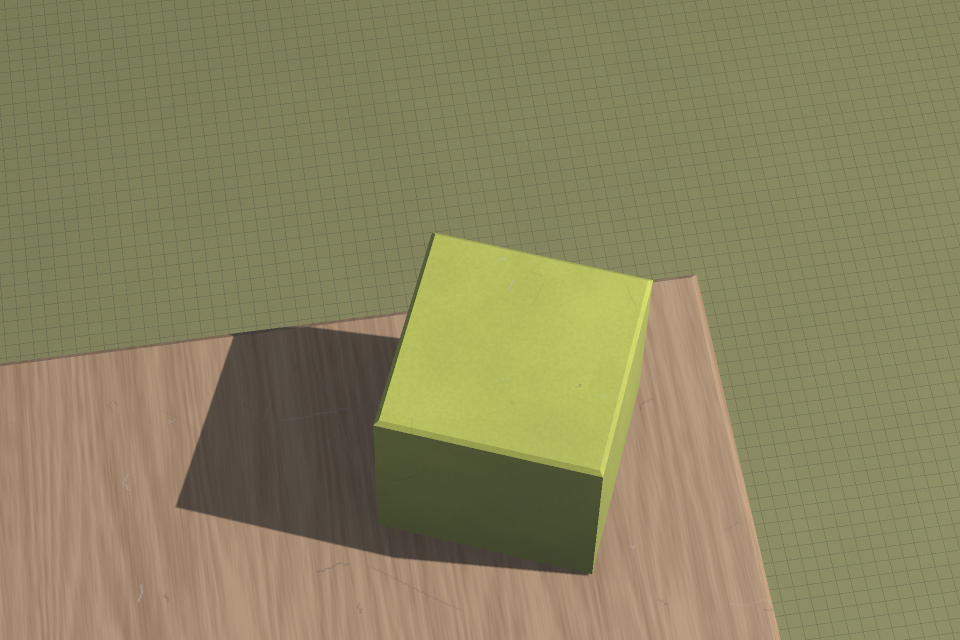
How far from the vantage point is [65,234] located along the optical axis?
166.0 centimetres

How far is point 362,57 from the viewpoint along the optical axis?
1.729 metres

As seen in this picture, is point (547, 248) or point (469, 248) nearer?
point (469, 248)

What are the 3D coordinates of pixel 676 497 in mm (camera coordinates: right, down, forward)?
(47, 43, 656)

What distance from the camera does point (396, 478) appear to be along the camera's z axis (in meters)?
0.627

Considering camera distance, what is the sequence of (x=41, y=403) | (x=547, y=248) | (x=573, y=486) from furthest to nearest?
(x=547, y=248) → (x=41, y=403) → (x=573, y=486)

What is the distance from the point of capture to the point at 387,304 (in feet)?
5.374

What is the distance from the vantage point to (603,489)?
2.011 feet

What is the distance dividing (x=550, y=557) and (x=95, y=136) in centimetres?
109.8

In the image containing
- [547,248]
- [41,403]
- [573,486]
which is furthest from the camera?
[547,248]

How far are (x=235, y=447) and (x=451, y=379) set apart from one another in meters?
0.075

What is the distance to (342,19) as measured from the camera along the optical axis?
68.67 inches

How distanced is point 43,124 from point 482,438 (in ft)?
3.738

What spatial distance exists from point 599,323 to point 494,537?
0.195 ft

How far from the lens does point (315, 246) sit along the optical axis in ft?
5.440

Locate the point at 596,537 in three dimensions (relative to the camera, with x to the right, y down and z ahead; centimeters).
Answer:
(2.7, 5.0, 62.8)

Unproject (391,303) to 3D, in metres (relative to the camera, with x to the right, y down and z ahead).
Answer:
(-0.053, -0.010, 1.638)

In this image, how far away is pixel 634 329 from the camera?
2.030 feet

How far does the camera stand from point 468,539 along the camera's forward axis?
0.645 meters

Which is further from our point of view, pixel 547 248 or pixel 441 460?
pixel 547 248

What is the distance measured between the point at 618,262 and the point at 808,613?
0.829ft

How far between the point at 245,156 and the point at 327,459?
1.045 metres

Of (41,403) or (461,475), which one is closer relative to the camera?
(461,475)
